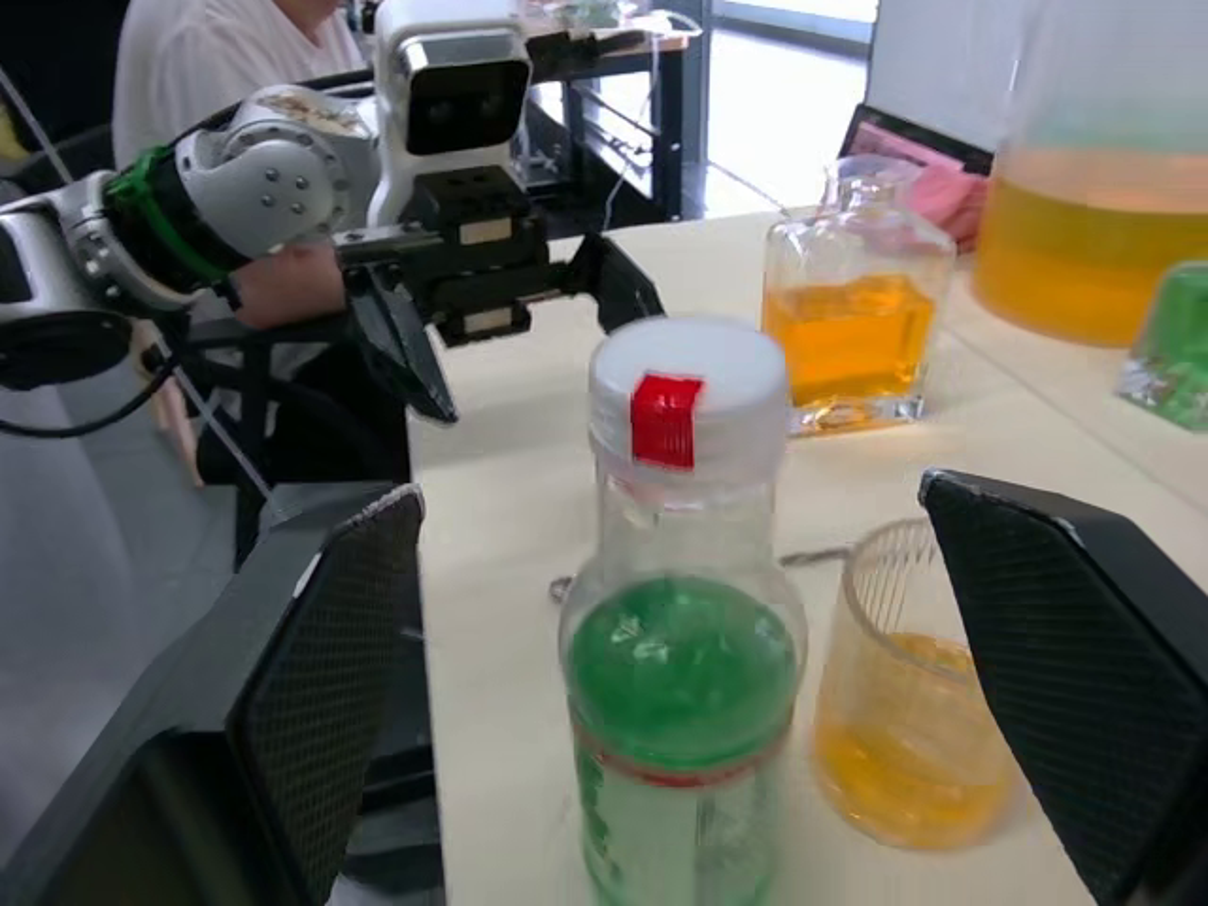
### If you rotated this photo by 180 degrees, would the cap at (689,391) be the higher of the two, compared with the bottle at (682,637)?
A) no
B) yes
A

### If the photo were a map with north at the top, would the bottle at (682,637) be north of the cap at (689,391)?
A) no
B) yes
A

